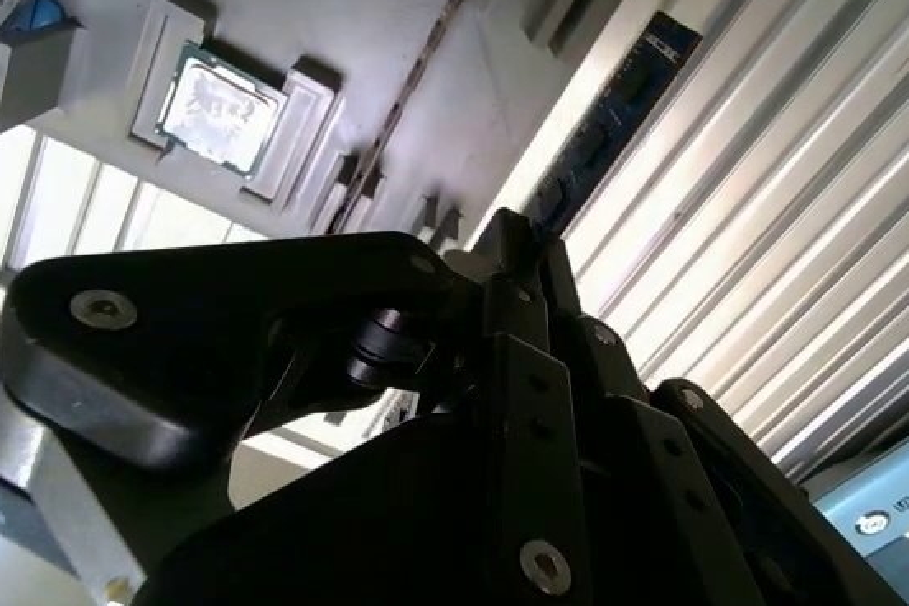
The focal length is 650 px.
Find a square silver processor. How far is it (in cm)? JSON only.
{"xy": [219, 116], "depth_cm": 23.1}
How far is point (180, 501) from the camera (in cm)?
6.8
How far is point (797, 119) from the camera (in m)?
0.26
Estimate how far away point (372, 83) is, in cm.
23.8
